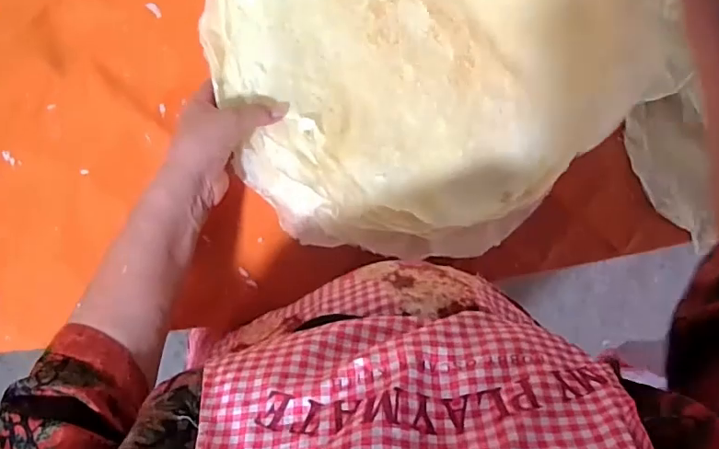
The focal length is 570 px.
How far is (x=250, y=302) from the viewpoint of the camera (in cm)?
53.8

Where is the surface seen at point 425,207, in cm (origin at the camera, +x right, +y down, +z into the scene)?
(6.4, -1.7, 55.0)

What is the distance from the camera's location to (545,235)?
2.091 ft

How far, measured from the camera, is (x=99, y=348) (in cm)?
34.3

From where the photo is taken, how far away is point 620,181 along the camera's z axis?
66.8 centimetres

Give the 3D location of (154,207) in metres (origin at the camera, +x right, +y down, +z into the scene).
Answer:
(-0.154, -0.013, 0.406)

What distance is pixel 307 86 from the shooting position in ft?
1.72

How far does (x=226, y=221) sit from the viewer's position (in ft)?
1.75

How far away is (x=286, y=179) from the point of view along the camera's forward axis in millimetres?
528

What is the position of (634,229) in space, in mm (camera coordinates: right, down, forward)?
(362, 6, 682)

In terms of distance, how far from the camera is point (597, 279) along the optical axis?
62.29 inches

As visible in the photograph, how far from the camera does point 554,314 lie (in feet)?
4.95
